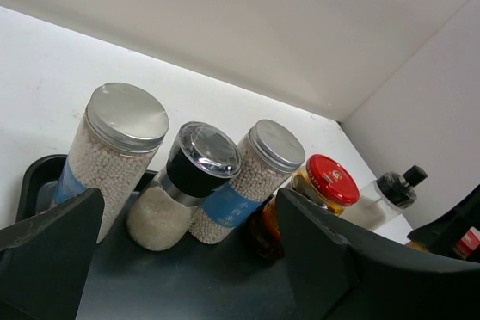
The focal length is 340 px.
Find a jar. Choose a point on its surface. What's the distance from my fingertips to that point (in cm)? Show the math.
Where the fingertips would meet: at (187, 196), depth ≈ 14.9 cm
Jar: at (123, 127), depth ≈ 21.9 cm
Ahead = object depth − fingertip depth = 21.9 − 14.9 = 7.0 cm
Right of the fingertips ≈ -4.4 cm
Down from the fingertips ≈ -3.7 cm
Distance = √(ahead² + right² + down²) = √(7.0² + (-4.4)² + (-3.7)²) = 9.1 cm
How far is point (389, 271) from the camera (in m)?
0.060
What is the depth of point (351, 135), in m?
0.913
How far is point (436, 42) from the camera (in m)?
0.758
